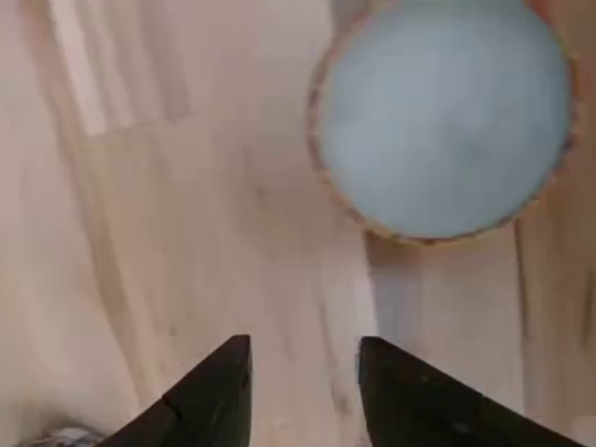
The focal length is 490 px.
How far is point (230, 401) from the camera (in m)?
0.074
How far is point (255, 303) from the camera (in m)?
0.172
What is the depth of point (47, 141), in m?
0.172
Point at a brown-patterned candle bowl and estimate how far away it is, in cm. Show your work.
Position in the image: (443, 98)
Endpoints: (310, 122), (575, 122)
Apparent size = 575 - 310 = 265 px
Physical size ~ 5.9 cm
Distance = focal length * physical size / apparent size = 490 * 5.9 / 265 = 10.9 cm
